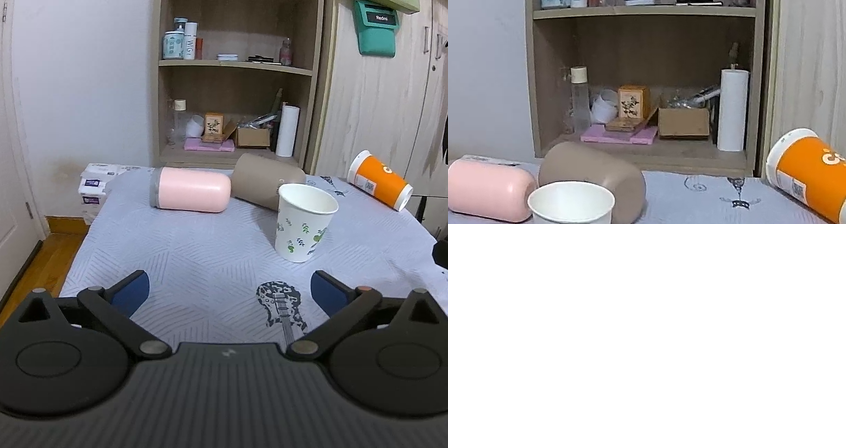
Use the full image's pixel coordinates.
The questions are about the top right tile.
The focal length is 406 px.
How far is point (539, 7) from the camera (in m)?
0.77
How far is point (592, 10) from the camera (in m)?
0.75
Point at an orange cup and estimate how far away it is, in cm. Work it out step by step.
Pixel: (825, 185)
Endpoints: (808, 208), (840, 156)
Size in the image = sqrt((840 - 808)^2 + (208 - 156)^2) = 61 px
Real size: about 7.0 cm
Depth = focal length * real size / size in the image = 406 * 7.0 / 61 = 46.6 cm
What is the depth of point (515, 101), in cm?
120.5
